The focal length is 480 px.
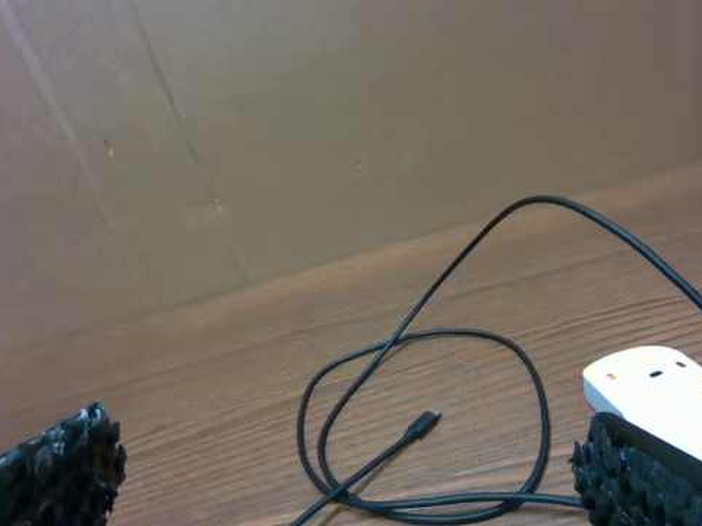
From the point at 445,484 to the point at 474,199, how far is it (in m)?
0.411

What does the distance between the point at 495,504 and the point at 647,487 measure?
22.7cm

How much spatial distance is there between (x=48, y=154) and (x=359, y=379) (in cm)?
48.7

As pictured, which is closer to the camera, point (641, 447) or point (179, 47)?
point (641, 447)

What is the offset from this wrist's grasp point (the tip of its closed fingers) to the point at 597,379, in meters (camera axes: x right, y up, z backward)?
(0.155, -0.039, -0.203)

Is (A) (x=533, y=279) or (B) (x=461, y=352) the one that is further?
(A) (x=533, y=279)

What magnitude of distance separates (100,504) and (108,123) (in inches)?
23.29

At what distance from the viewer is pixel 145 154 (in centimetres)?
59.4

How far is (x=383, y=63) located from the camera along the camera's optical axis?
1.829 feet

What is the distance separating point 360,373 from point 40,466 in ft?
1.162

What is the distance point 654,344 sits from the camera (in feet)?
1.130

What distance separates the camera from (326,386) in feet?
1.355

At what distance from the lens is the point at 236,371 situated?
477 mm

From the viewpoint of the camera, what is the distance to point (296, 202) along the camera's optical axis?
2.039ft

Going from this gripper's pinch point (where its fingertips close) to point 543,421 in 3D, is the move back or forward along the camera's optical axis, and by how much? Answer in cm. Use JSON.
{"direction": "forward", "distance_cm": 21.5}

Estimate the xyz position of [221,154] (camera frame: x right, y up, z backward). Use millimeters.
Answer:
(-162, 137, -596)

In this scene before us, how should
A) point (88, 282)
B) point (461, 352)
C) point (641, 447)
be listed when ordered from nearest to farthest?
1. point (641, 447)
2. point (461, 352)
3. point (88, 282)

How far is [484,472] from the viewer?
0.293 m

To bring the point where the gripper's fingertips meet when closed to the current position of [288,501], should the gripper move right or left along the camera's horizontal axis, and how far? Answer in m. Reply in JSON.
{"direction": "left", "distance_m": 0.043}

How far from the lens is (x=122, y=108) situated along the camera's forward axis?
22.53 inches

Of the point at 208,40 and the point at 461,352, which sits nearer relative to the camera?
the point at 461,352

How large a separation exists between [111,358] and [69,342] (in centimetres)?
13.4

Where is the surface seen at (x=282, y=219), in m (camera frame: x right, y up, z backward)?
(-0.090, 0.057, -0.630)

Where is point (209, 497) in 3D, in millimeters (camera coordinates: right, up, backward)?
(-101, -169, -341)

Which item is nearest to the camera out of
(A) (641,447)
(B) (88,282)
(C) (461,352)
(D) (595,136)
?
(A) (641,447)

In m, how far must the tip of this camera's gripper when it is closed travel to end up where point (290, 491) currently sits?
0.264

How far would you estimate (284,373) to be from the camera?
1.476ft
